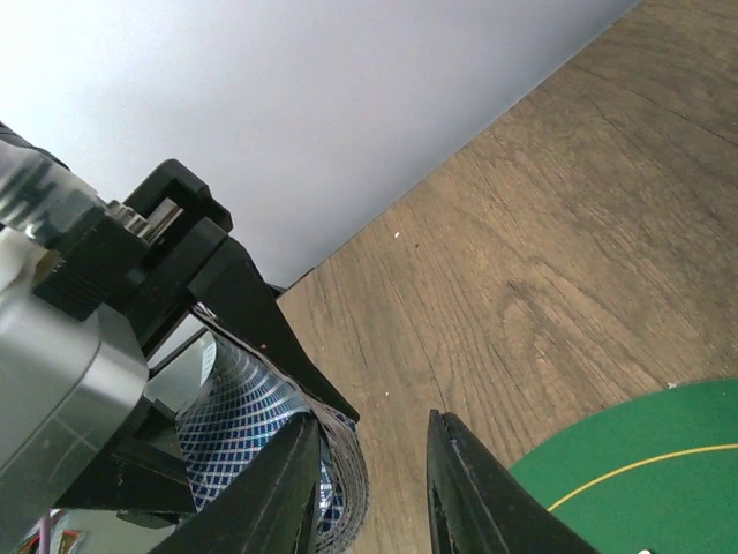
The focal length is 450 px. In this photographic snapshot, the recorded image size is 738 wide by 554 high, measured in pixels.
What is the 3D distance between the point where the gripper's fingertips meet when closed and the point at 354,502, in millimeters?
35

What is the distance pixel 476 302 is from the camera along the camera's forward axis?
1.324 feet

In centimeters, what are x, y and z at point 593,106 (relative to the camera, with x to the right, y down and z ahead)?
(21.7, -16.3, 42.8)

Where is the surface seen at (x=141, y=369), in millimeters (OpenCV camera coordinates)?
(-38, 16, 75)

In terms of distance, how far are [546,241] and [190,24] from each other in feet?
1.343

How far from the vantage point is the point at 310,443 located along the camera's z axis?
87 mm

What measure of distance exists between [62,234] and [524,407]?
323mm

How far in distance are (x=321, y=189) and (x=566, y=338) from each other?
389 mm

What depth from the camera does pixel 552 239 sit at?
384 mm

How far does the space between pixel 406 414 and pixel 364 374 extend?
7.1 cm

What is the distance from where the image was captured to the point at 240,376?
13.8cm

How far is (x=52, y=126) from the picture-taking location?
490 millimetres

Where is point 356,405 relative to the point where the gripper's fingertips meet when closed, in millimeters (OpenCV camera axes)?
(-11, 91, 341)

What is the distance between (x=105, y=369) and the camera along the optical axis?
0.069 m

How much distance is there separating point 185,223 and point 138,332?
0.113 ft

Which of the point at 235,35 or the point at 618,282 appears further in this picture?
the point at 235,35

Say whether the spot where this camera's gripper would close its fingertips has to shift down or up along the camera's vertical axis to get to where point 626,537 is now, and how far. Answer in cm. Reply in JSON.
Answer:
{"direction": "down", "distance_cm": 11.4}

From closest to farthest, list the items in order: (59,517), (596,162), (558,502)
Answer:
(558,502), (596,162), (59,517)

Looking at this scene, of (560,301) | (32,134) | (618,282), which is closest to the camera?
(618,282)

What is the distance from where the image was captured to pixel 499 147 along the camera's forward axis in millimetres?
485

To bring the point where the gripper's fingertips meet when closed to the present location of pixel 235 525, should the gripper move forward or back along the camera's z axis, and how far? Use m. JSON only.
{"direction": "back", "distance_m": 0.041}

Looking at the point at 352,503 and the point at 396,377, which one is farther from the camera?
the point at 396,377

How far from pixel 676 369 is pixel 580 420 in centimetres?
6.6

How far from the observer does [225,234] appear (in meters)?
0.130

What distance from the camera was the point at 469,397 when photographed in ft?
1.187

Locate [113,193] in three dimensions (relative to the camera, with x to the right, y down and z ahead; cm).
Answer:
(-31.7, -10.4, 55.8)

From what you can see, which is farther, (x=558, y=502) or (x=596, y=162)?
(x=596, y=162)
